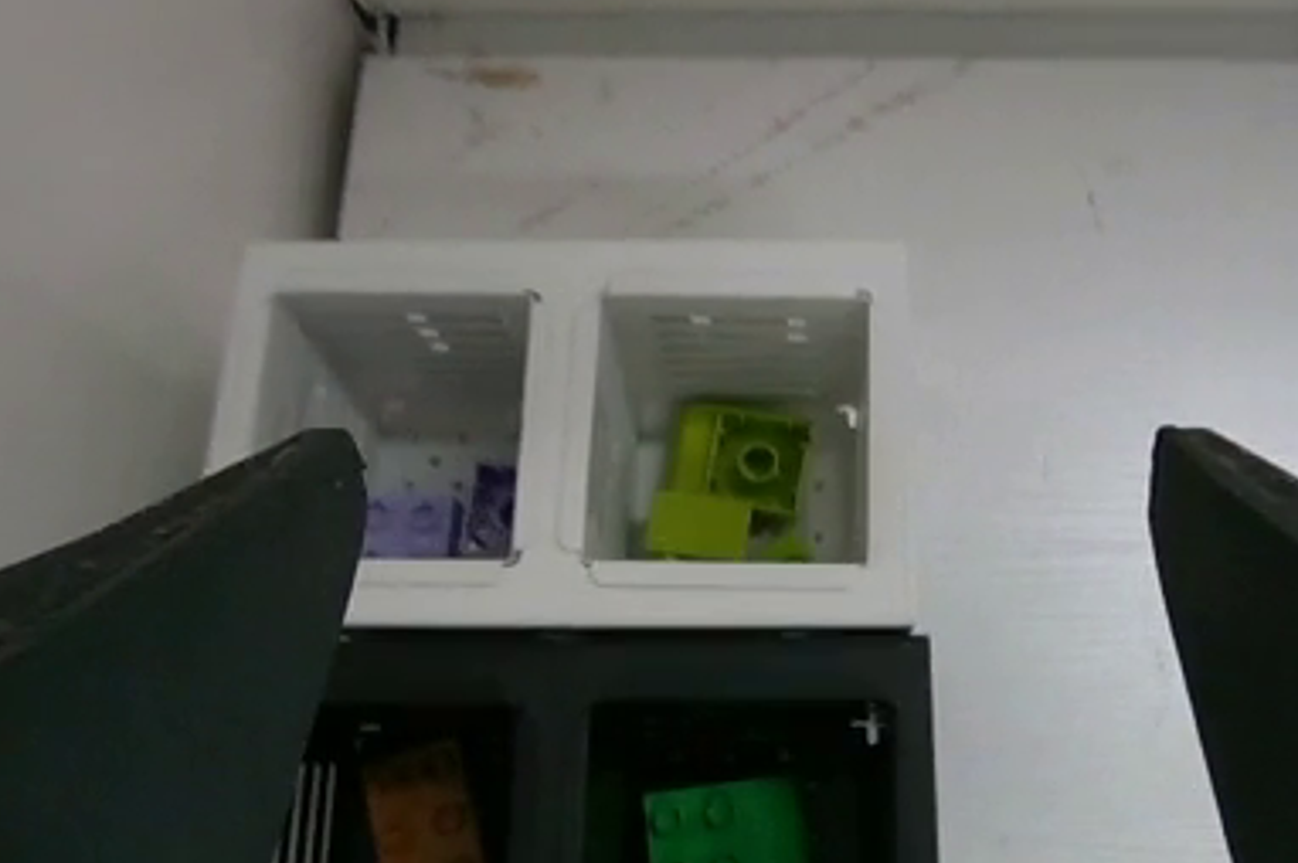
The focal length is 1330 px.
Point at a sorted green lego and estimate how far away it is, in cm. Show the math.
Location: (715, 837)
Endpoints: (650, 851), (802, 829)
Size in the image = sqrt((802 - 650)**2 + (851 - 829)**2) = 154 px
Real size ~ 4.6 cm
Depth = focal length * real size / size in the image = 1330 * 4.6 / 154 = 39.7 cm
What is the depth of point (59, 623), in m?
0.091
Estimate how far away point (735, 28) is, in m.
0.557
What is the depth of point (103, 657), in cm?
9.7
